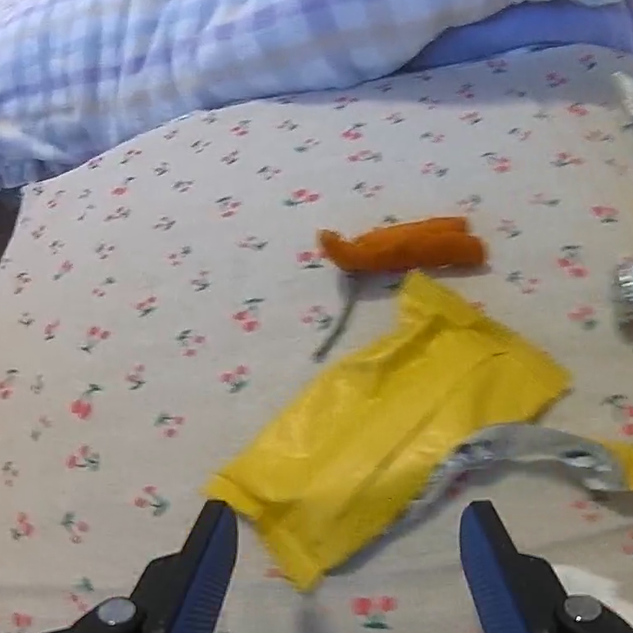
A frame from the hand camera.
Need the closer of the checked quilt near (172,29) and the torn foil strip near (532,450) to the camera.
the torn foil strip

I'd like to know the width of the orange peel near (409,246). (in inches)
0.9 in

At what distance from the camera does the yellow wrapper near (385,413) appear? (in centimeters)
17.1 cm

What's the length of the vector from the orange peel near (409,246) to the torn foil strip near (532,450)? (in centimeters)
10.1 cm

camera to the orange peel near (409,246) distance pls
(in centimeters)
21.1 cm

